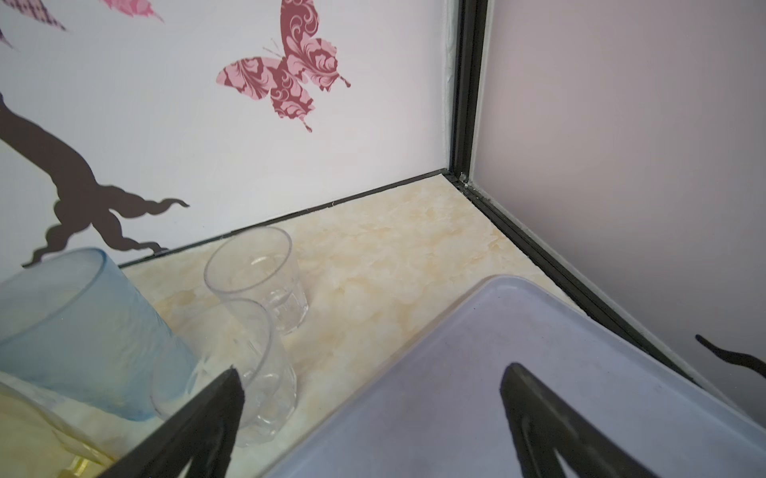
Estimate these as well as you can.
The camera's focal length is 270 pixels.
The gripper's remaining advance to be level with the blue tumbler is 72 millimetres.
To reach the blue tumbler, the hand has to go left.
